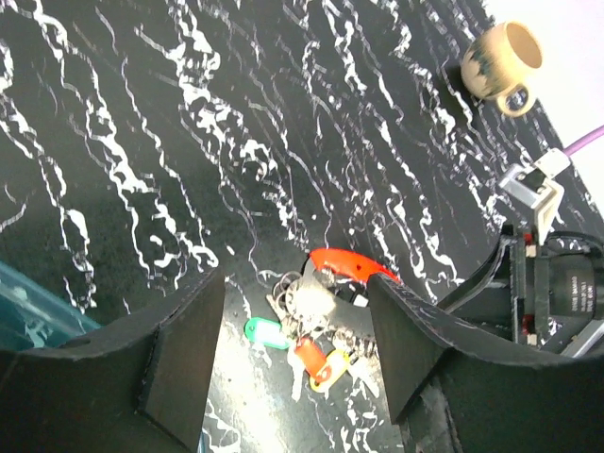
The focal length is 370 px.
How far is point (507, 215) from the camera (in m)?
0.548
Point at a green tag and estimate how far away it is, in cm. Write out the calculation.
Location: (262, 330)
Edges: (244, 327), (285, 337)
Size in the image = √((285 − 244)² + (337 − 327)²) = 42 px
Actual size ≈ 4.1 cm
Depth = focal length × actual size / size in the image = 370 × 4.1 / 42 = 36.1 cm
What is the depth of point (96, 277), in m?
0.309
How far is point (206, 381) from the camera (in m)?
0.115
